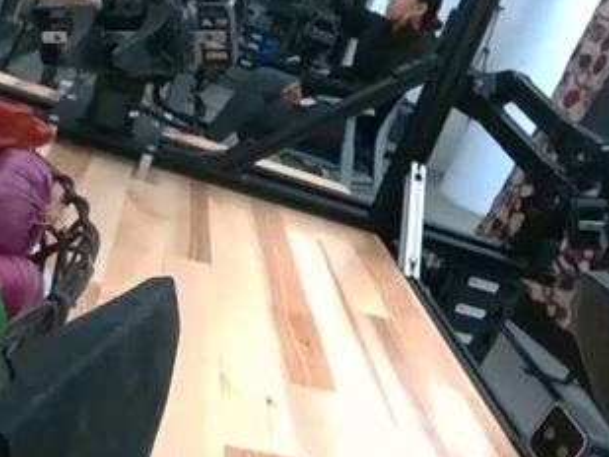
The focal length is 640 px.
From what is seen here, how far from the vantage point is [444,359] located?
1.899ft

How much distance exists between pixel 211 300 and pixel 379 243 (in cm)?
34.3

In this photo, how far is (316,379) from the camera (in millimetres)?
468

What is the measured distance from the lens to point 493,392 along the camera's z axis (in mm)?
552

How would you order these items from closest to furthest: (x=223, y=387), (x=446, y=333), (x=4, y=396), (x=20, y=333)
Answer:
(x=4, y=396), (x=20, y=333), (x=223, y=387), (x=446, y=333)

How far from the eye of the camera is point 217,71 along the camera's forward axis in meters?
0.576

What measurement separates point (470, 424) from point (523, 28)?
4316 mm

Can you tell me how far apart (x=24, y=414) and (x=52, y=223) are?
24.1 centimetres

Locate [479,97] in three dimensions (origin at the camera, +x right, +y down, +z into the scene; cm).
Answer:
(23.3, -17.4, 83.3)

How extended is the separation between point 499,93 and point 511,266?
24.5cm

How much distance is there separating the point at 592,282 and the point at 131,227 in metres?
0.518

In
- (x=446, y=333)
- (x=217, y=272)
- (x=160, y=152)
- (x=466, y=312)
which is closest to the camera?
(x=217, y=272)

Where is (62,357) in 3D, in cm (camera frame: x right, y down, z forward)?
(-2.8, 1.5, 7.6)

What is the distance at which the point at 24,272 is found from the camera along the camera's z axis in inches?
10.75

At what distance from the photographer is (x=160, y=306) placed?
96 mm

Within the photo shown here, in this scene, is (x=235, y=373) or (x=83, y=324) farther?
(x=235, y=373)

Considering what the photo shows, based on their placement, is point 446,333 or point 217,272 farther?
point 446,333

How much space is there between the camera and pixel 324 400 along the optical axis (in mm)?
448

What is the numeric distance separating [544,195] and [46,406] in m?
0.884

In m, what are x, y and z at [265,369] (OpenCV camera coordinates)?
(-0.027, 0.099, 0.457)

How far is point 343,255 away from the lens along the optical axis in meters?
0.727

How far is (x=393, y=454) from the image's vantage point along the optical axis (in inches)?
16.63

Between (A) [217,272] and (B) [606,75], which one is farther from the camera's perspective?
(B) [606,75]
